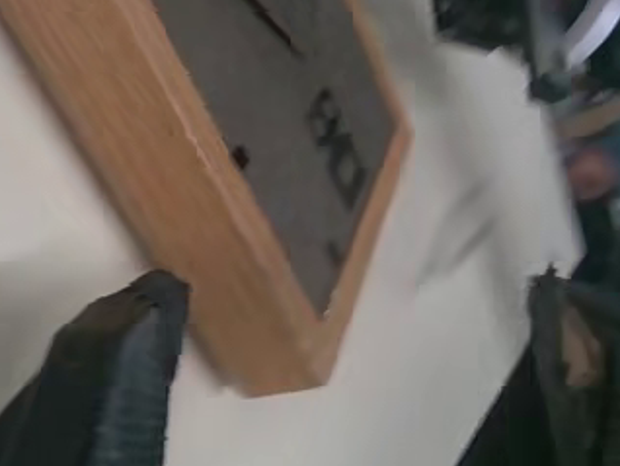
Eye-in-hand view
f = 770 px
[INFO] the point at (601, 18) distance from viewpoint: 25.8 cm
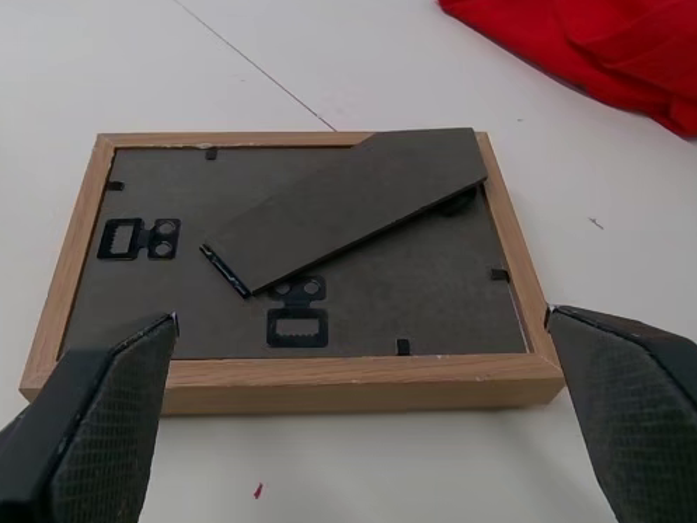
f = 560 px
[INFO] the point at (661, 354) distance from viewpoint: 7.6 cm
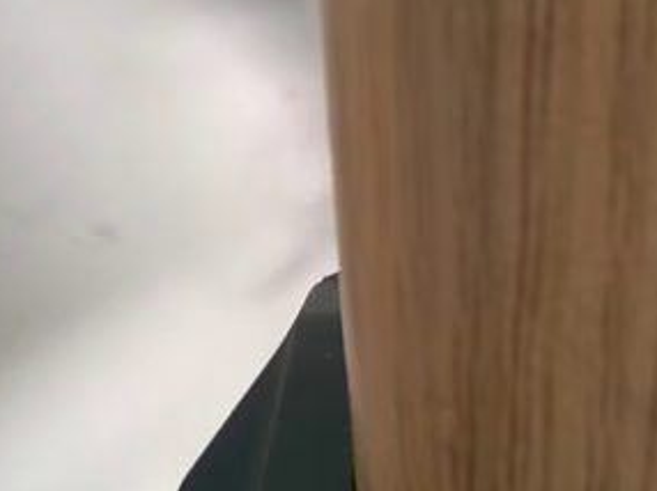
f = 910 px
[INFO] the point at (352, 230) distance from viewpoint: 5.6 cm
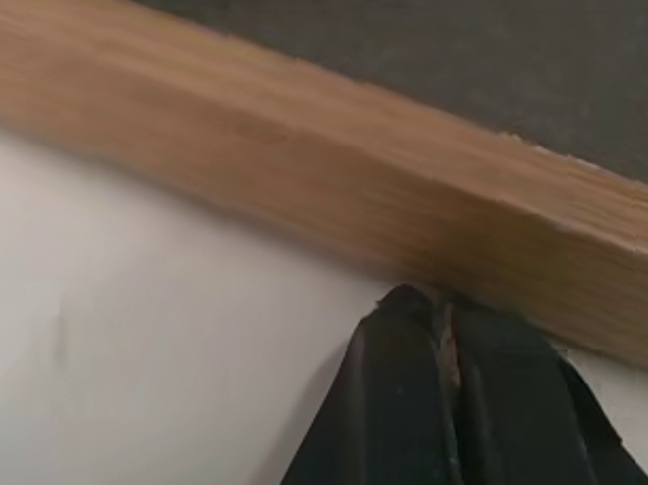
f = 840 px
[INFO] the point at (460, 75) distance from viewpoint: 9.6 cm
